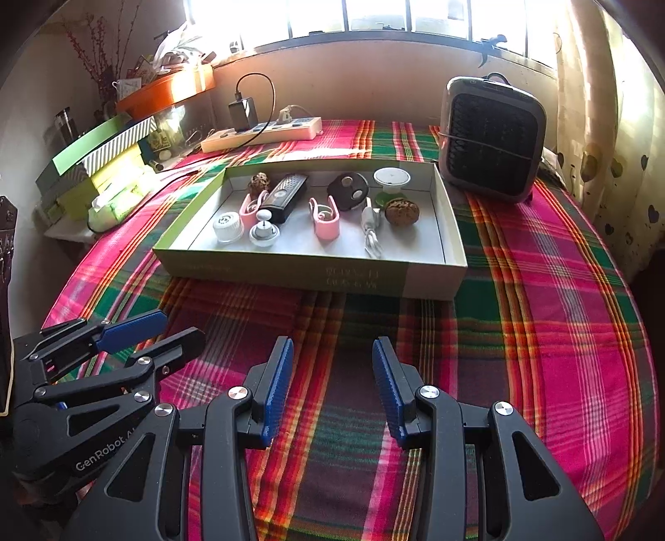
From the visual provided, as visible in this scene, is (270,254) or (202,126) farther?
(202,126)

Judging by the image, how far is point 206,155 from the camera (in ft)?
1.467

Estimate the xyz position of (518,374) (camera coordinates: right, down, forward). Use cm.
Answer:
(12.0, 6.0, 12.2)

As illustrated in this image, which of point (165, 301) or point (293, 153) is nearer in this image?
point (165, 301)

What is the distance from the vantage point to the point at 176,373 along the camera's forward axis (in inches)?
5.79

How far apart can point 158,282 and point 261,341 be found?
0.136 metres

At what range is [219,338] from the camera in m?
0.164

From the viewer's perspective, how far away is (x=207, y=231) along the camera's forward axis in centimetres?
24.4

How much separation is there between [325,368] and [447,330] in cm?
8.1

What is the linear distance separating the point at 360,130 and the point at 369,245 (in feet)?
1.095

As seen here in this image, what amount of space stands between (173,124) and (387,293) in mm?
636

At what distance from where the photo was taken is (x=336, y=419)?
0.408 ft

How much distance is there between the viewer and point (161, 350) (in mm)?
110

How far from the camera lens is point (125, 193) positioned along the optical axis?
31.0 cm

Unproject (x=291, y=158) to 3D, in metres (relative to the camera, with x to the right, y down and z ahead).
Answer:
(-0.057, -0.175, 0.340)

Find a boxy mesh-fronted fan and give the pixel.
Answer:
(495,137)

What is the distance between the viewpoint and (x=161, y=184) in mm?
374

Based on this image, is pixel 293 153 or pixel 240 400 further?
pixel 293 153
